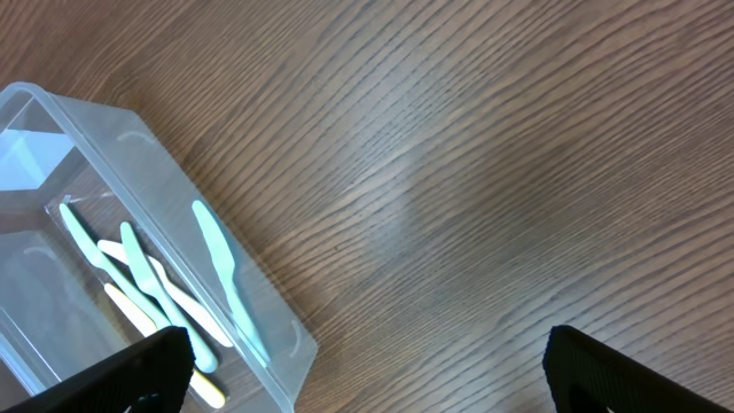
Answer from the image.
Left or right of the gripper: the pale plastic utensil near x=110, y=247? left
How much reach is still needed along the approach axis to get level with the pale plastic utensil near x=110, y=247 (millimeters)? approximately 253 mm
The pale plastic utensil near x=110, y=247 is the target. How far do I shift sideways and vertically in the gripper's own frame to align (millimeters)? 261 mm to the left, 125 mm down
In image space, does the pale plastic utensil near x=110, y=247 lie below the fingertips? no
